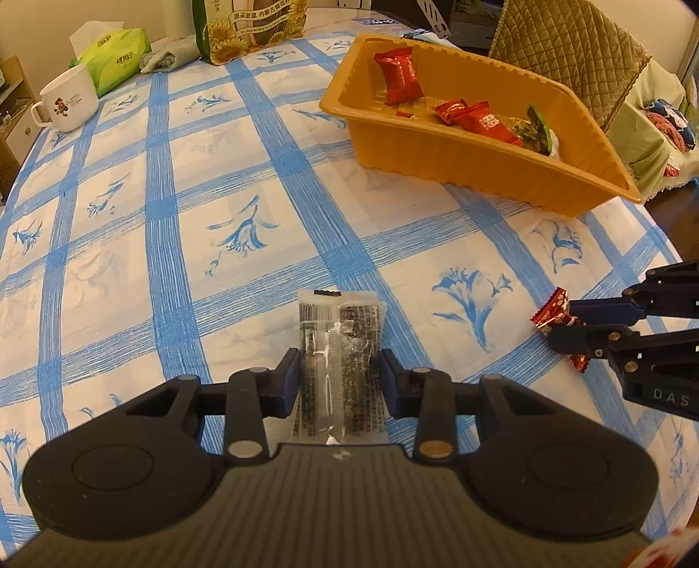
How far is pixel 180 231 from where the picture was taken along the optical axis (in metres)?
0.224

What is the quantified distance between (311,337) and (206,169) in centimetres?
19.6

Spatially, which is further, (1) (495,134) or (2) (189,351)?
(1) (495,134)

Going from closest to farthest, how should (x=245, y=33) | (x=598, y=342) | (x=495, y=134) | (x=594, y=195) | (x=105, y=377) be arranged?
1. (x=598, y=342)
2. (x=105, y=377)
3. (x=594, y=195)
4. (x=495, y=134)
5. (x=245, y=33)

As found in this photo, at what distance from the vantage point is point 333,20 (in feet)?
1.750

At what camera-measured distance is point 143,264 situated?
0.682ft

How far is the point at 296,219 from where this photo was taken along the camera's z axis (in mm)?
231

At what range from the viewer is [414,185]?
10.01 inches

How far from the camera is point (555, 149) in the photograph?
0.271 meters

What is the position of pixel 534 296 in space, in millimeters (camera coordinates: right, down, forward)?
(138, 15, 203)

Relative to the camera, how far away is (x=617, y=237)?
241 millimetres

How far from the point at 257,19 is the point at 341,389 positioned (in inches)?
20.44

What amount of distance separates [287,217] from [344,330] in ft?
0.365

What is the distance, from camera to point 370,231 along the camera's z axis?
227 millimetres

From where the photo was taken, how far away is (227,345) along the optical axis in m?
0.180

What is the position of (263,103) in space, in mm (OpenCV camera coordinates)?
(-87, -194, 322)

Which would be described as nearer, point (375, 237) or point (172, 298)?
point (172, 298)

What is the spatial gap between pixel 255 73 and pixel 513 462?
0.472 m

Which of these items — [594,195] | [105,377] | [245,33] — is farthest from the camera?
[245,33]

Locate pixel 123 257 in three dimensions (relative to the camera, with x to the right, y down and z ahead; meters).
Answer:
(-0.167, -0.014, 0.211)

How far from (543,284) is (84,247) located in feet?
1.220

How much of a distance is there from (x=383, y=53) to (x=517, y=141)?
0.550 ft

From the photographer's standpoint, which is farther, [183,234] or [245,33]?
[245,33]
